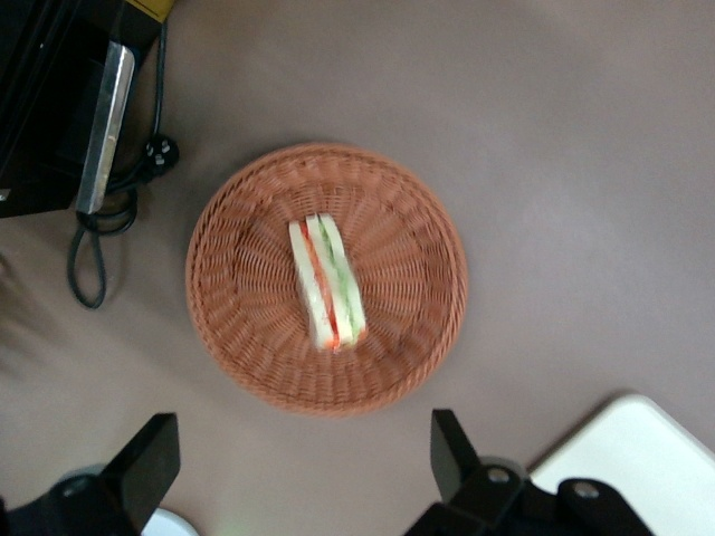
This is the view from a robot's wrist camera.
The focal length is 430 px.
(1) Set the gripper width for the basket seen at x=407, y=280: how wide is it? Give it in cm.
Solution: Around 29.1 cm.
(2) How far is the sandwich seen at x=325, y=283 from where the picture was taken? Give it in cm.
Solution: Around 41.7 cm.
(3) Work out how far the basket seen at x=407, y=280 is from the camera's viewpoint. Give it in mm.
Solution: Around 486 mm.
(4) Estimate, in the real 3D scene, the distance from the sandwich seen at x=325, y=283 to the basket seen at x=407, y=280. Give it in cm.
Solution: Around 11.0 cm.
